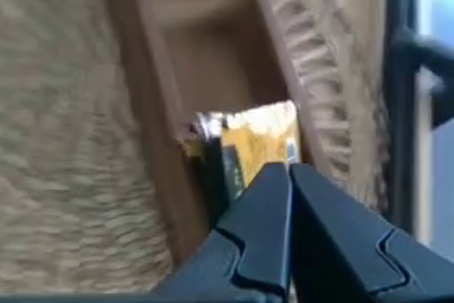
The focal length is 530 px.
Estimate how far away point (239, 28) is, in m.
0.32
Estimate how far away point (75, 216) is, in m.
0.26
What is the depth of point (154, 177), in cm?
27.7
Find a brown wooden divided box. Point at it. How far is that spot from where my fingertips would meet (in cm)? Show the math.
Where the fingertips would meet: at (295, 185), depth: about 10.9 cm
Brown wooden divided box: at (208, 62), depth: about 32.3 cm
Forward = object depth - fingertip depth = 32.3 - 10.9 = 21.4 cm
Right of the fingertips: about -3.3 cm
Down from the fingertips: about -3.9 cm
Straight-line distance = sqrt(forward^2 + right^2 + down^2) = sqrt(21.4^2 + (-3.3)^2 + (-3.9)^2) = 22.0 cm
